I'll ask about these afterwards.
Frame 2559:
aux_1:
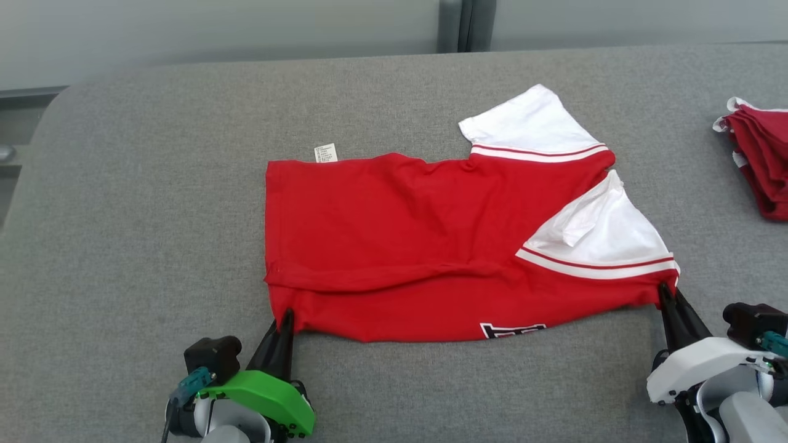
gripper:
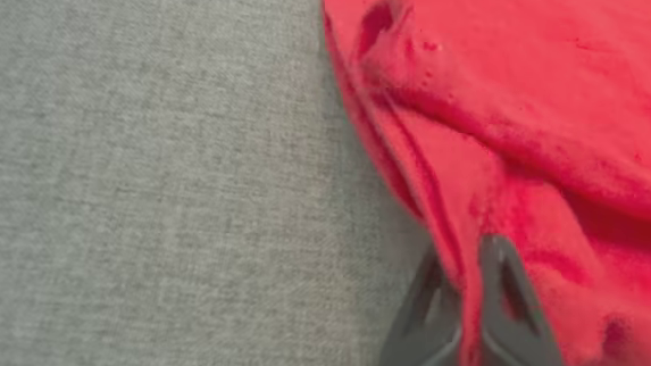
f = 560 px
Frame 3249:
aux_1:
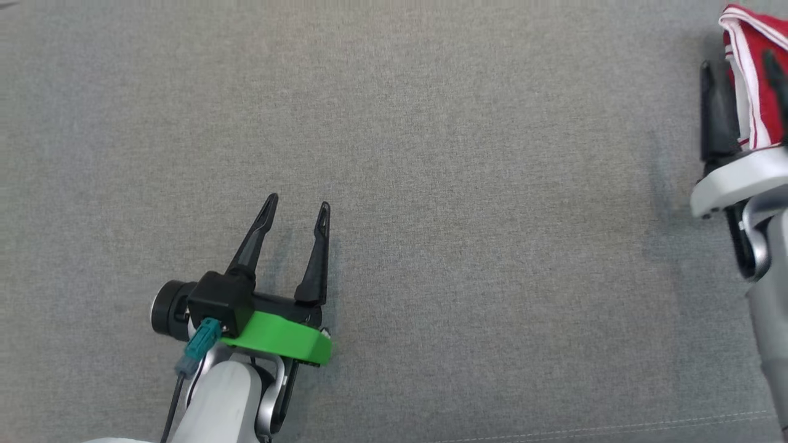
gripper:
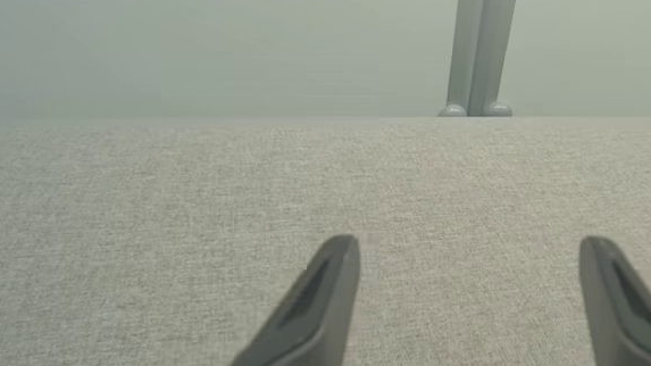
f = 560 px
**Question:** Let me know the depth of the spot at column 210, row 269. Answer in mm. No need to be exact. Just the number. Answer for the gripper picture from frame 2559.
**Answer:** 119

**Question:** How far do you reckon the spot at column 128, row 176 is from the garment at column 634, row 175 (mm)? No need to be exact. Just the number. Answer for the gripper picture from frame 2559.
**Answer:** 123

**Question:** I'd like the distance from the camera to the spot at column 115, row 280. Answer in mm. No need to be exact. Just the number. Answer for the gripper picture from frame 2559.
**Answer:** 116

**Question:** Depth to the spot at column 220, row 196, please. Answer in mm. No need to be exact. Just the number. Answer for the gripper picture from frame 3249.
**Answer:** 280

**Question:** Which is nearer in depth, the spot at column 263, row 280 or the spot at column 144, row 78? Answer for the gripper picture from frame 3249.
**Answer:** spot at column 263, row 280

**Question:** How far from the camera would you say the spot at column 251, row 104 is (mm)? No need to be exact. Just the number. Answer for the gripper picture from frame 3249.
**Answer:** 676

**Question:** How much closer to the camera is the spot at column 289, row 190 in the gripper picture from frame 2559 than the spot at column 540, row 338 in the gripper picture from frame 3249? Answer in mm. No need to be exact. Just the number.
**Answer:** 60

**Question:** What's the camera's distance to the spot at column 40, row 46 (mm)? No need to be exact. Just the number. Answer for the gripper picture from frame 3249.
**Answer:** 625

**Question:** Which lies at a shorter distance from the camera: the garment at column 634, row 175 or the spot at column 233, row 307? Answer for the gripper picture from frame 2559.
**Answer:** spot at column 233, row 307

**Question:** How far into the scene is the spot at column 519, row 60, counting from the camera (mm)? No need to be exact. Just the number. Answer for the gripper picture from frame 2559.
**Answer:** 177

